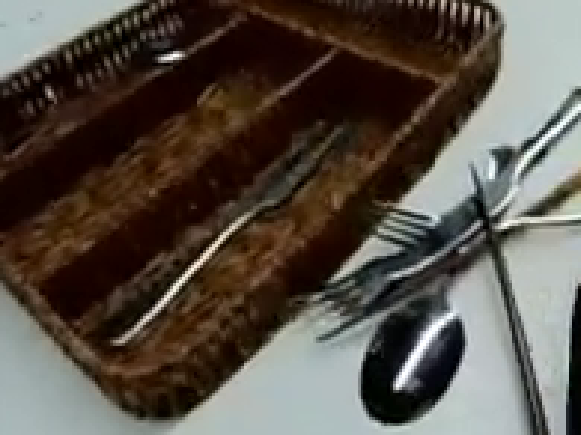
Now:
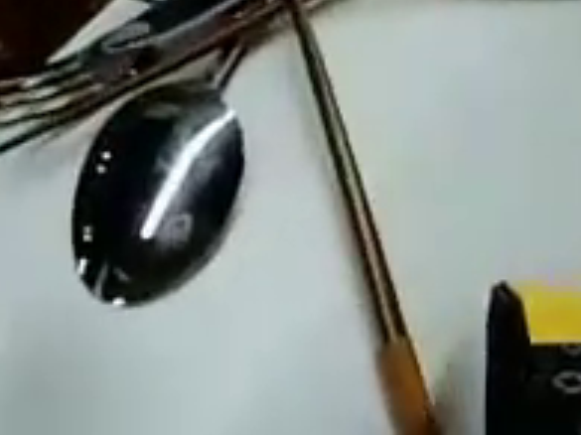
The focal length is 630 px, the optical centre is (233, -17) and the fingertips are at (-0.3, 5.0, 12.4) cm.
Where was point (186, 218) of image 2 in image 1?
[424, 378]
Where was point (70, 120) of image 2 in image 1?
[353, 319]
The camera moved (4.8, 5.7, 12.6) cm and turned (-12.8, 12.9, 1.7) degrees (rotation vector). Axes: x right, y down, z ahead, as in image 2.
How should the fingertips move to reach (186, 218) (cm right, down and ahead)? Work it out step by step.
Same point in image 1: (424, 378)
Lens distortion: too large to triangulate
Depth by eye ~ 15.9 cm
Right of the camera ~ -1.3 cm
Down from the camera ~ 6.2 cm
From the fingertips = (right, down, depth) - fingertips = (-1.3, 6.2, 15.9) - (-0.3, 5.0, 12.4) = (-1.0, 1.2, 3.5) cm
If I closed now, would that point be between the fingertips? no
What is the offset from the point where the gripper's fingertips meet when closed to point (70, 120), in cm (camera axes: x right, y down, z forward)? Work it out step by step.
Same point in image 1: (353, 319)
Lens distortion: too large to triangulate
Depth by eye ~ 18.1 cm
Right of the camera ~ -4.9 cm
Down from the camera ~ 4.1 cm
From the fingertips = (right, down, depth) - fingertips = (-4.9, 4.1, 18.1) - (-0.3, 5.0, 12.4) = (-4.6, -0.9, 5.7) cm
If I closed now, would that point be between the fingertips? no
